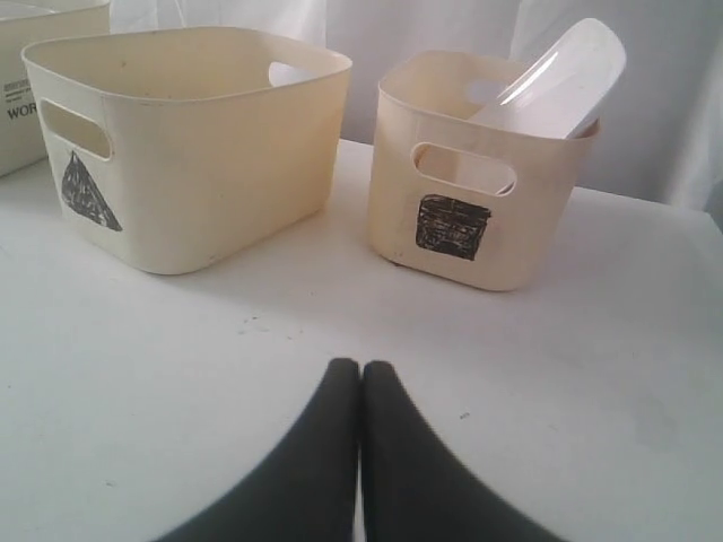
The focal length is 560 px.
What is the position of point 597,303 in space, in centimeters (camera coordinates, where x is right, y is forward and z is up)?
(19.3, 45.6, -4.4)

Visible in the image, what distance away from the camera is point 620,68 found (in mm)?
374

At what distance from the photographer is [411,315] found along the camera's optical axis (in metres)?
0.428

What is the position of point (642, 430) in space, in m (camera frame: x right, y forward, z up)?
(0.174, 0.347, -0.112)

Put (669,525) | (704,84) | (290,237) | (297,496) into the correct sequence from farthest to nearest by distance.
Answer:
1. (704,84)
2. (290,237)
3. (669,525)
4. (297,496)

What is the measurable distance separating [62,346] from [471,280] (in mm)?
308

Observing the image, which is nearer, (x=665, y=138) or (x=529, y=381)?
(x=529, y=381)

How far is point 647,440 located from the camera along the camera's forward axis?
0.340m

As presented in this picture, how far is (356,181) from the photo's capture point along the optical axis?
0.634m

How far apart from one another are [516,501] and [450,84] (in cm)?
43.6

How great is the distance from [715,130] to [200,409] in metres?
0.663

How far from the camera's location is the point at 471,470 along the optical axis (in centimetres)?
31.2

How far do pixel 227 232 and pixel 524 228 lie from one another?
0.771ft

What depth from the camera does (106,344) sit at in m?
0.383

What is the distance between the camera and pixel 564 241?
21.35 inches

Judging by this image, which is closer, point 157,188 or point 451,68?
point 157,188

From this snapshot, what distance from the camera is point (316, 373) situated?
1.208ft

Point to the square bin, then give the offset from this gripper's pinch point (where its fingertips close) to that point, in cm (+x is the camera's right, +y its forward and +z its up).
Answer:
(479, 168), offset (9.6, 32.6, 9.6)
